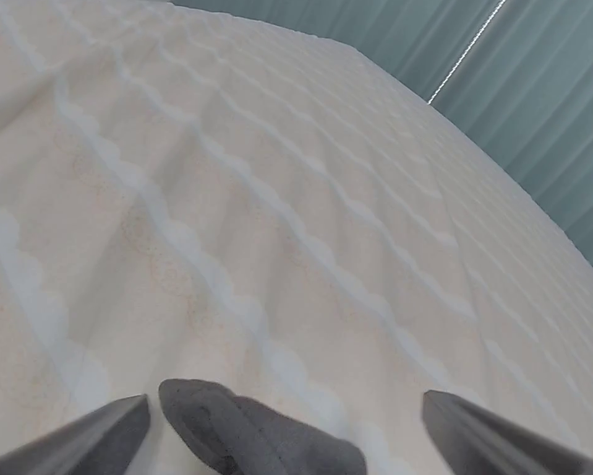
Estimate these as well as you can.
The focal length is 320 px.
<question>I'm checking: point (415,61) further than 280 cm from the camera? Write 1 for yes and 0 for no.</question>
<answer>0</answer>
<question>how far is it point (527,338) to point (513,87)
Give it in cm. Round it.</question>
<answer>118 cm</answer>
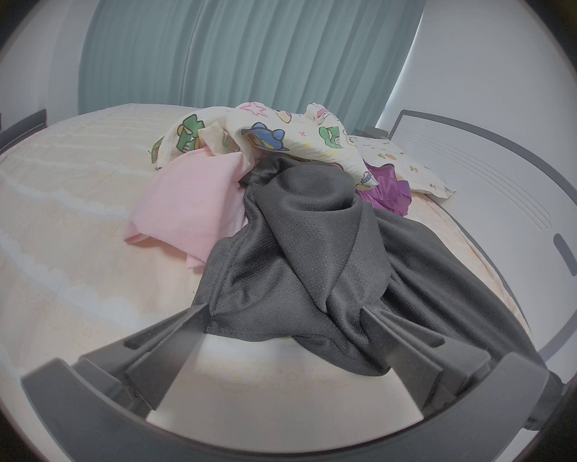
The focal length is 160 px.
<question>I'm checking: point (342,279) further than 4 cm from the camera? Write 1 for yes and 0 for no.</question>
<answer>1</answer>
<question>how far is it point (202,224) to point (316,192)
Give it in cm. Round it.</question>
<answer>8 cm</answer>
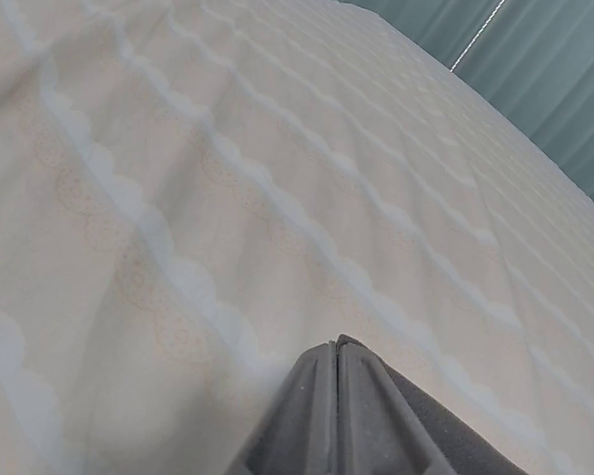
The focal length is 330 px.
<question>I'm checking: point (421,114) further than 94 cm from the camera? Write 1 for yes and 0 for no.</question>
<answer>0</answer>
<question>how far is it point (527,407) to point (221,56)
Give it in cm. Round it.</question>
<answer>37 cm</answer>
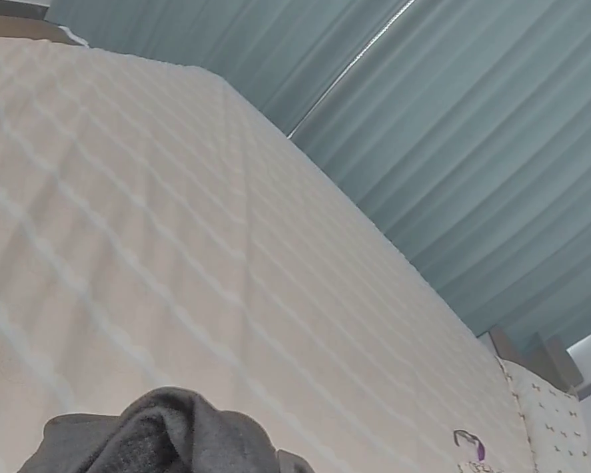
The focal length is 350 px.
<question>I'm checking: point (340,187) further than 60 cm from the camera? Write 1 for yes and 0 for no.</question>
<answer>1</answer>
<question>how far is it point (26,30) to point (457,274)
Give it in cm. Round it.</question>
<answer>264 cm</answer>
